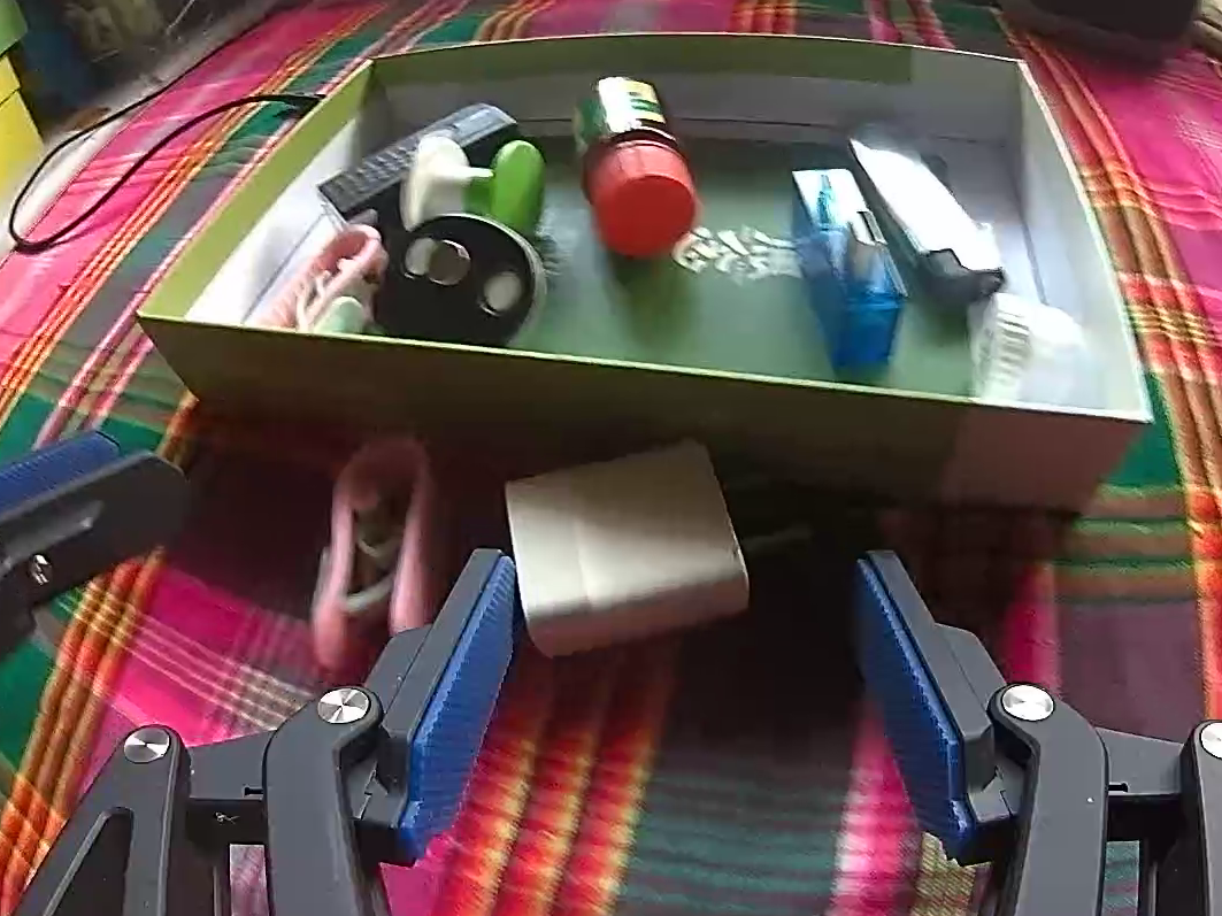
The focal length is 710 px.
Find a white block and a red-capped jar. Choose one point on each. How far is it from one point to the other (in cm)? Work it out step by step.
White block: pixel (625, 560), depth ≈ 11.7 cm
Red-capped jar: pixel (640, 168), depth ≈ 17.4 cm
Offset in the image plane ≈ 8.5 cm
Depth offset = 17.4 − 11.7 = 5.7 cm
Distance = √(offset in the image plane² + depth offset²) = √(8.5² + 5.7²) = 10.2 cm
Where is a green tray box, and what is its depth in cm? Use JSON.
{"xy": [635, 408], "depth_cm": 13.3}
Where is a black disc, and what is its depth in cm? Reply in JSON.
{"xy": [458, 283], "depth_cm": 16.8}
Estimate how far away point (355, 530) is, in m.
0.13
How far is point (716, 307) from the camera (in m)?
0.18
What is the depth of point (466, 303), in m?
0.17
